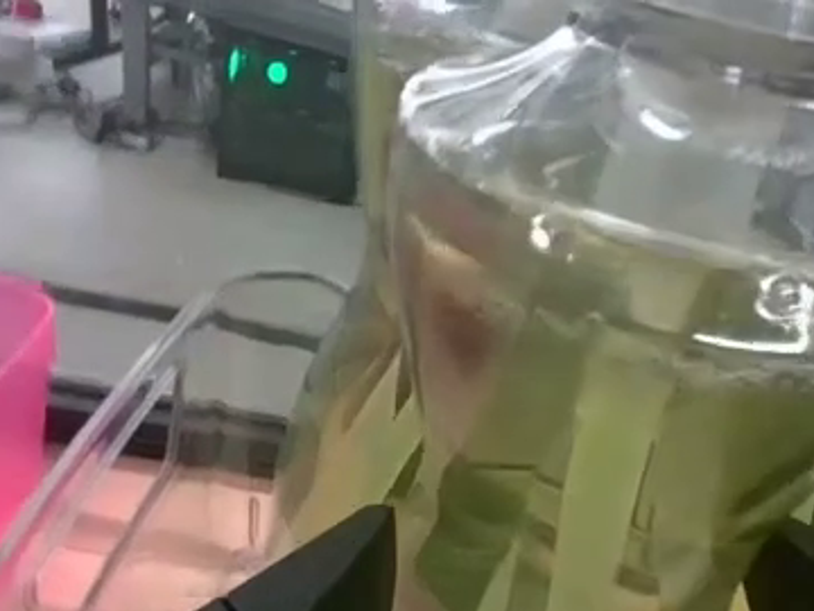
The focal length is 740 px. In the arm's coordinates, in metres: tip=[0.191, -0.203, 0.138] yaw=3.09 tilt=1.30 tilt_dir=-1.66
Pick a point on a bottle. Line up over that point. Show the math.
Bottle: pixel (708, 317)
Going straight down, the gripper lands at: (572, 532)
Gap right in the picture ≈ 0.010 m
Gap up in the picture ≈ 0.003 m
Picture right, in the arm's axes = (cos(yaw), sin(yaw)) = (cos(3.09), sin(3.09)) = (-0.999, 0.052)
Picture up, in the arm's axes = (-sin(yaw), cos(yaw)) = (-0.052, -0.999)
Move = gap right × picture right + gap up × picture up = 0.010 × (-0.999, 0.052) + 0.003 × (-0.052, -0.999) = (-0.010, -0.002) m
Target = tip + move = (0.191, -0.203) + (-0.010, -0.002) = (0.181, -0.205) m
Distance to move = √((-0.010)² + (-0.002)²) = 0.010 m
Lined up already (within 0.02 m)? 0.010 < 0.02, so yes
